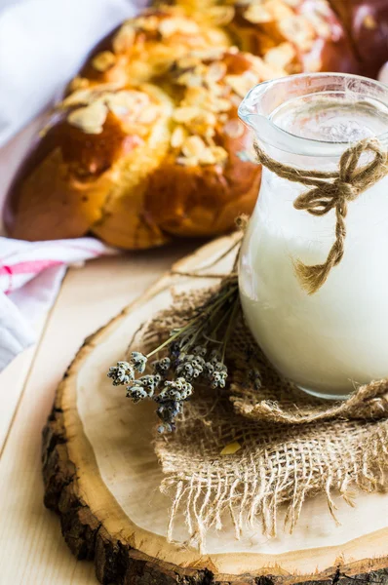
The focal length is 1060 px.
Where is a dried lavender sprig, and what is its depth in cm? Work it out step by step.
Location: (184, 358)
Opposite edges: (137, 401), (237, 286)
Span in pixels = √((237 − 137)² + (401 − 286)²) = 152 px
Real span ≈ 7.5 cm
Distance = focal length × real span / span in pixels = 1060 × 7.5 / 152 = 52.3 cm
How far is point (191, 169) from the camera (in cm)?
66.7
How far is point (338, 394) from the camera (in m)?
0.535
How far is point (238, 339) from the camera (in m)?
0.569
